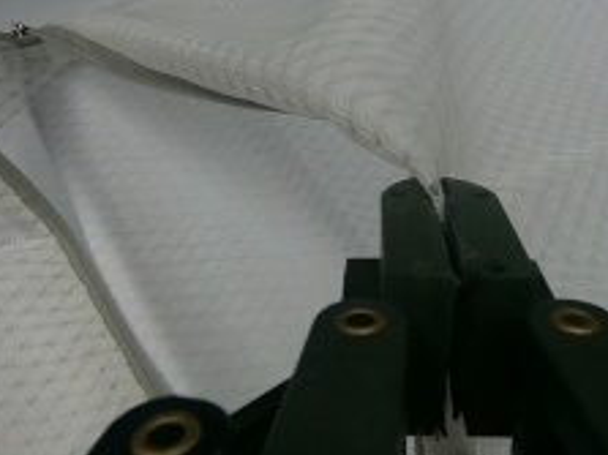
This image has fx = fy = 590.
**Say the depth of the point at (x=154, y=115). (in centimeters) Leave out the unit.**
23.3

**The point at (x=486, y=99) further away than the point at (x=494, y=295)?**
yes

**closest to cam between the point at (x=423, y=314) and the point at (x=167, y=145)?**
point at (x=423, y=314)

